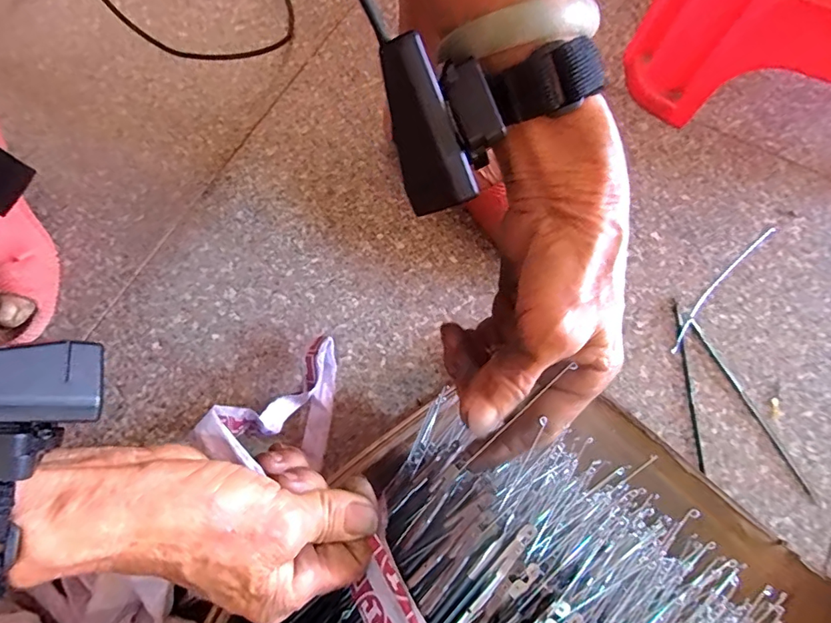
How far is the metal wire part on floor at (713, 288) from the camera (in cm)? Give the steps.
Edges: (772, 226), (671, 352)
Physical size ≈ 14.6 cm
Size in pixels = sqrt((772 - 671)^2 + (352 - 226)^2) = 161 px
Focal length ≈ 480 px
Depth = focal length * physical size / size in pixels = 480 * 14.6 / 161 = 43.5 cm
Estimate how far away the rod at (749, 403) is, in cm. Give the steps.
Edges: (691, 322), (815, 499)
Physical size ≈ 18.0 cm
Size in pixels = sqrt((815 - 691)^2 + (499 - 322)^2) = 216 px
Depth = focal length * physical size / size in pixels = 480 * 18.0 / 216 = 40.0 cm
